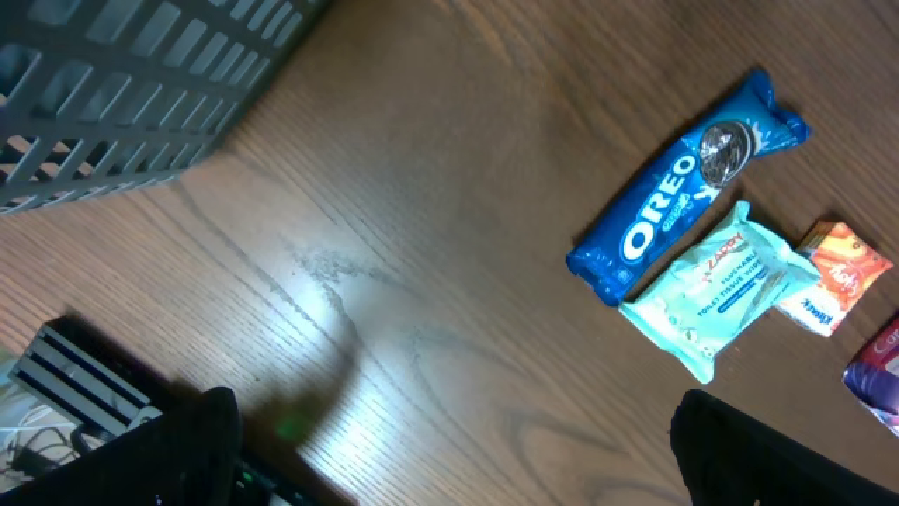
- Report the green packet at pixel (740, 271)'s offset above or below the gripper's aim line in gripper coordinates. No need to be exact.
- Go 8 cm down.
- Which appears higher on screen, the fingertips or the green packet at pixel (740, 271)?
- The green packet at pixel (740, 271) is higher in the image.
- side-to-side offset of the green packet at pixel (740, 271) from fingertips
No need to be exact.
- Around 21 cm to the right.
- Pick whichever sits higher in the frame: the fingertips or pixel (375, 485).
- The fingertips are higher in the frame.
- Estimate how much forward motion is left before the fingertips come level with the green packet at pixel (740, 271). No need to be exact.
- 21 cm more.
